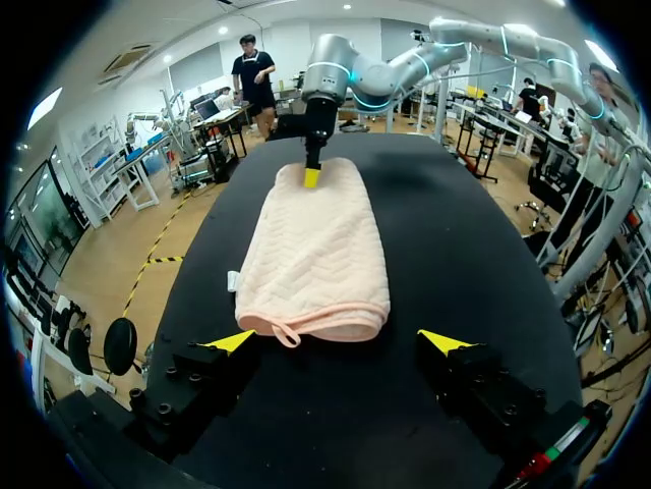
Pick the farther one: pixel (231, 166) or pixel (389, 360). Tell me briefly.

Of pixel (231, 166) and pixel (389, 360), the one farther from the camera is pixel (231, 166).

What's the range from the camera to pixel (386, 422)? Tell me briefly.

In this image, the depth of pixel (386, 422) is roughly 6.5 in.

Determine the distance from pixel (181, 228) to pixel (257, 264). Tell me briefly.

distance from pixel (181, 228) to pixel (257, 264) is roughly 69.9 in

Camera-to-pixel (181, 228) range? Tell me briefly.

Pixel (181, 228) lies at roughly 60.2 in from the camera.

Which is closer: pixel (309, 194), pixel (257, 264)? Tell me briefly.

Of pixel (257, 264) and pixel (309, 194), the one nearer the lens is pixel (257, 264).

